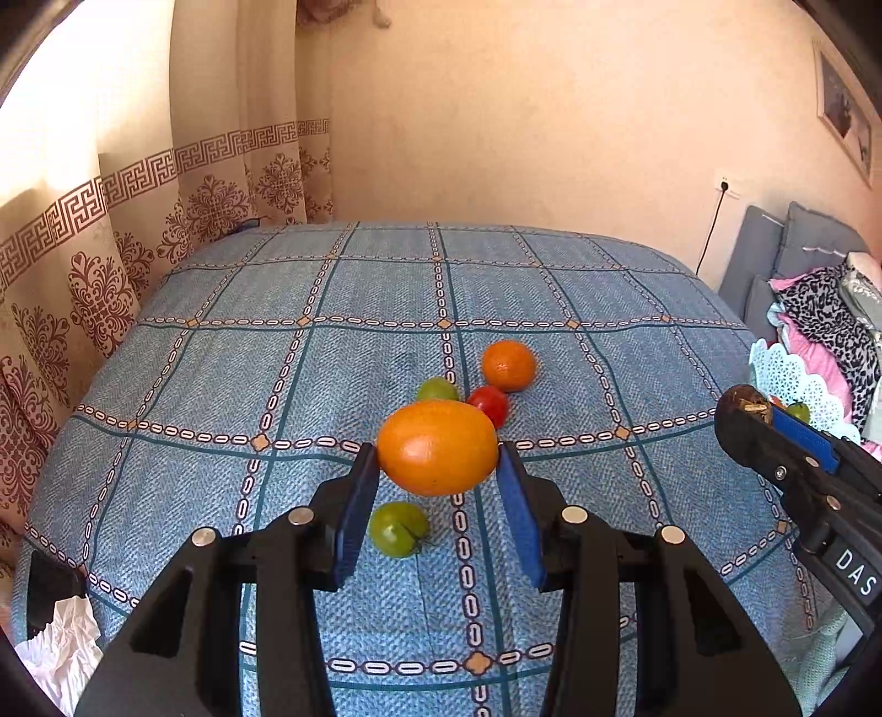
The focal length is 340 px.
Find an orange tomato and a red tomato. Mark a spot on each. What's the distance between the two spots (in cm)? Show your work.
Orange tomato: at (436, 447), depth ≈ 10.8 cm
Red tomato: at (488, 399), depth ≈ 21.2 cm
Gap across the image ≈ 3.3 cm
Depth gap = 21.2 − 10.8 = 10.4 cm
Total distance = √(gap across the image² + depth gap²) = √(3.3² + 10.4²) = 10.9 cm
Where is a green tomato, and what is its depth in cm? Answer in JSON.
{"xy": [399, 524], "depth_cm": 14.6}
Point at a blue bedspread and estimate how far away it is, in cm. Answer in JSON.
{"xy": [274, 354], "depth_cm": 25.8}
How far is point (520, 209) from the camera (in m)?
1.056
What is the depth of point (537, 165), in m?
0.951
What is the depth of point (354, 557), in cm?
7.8
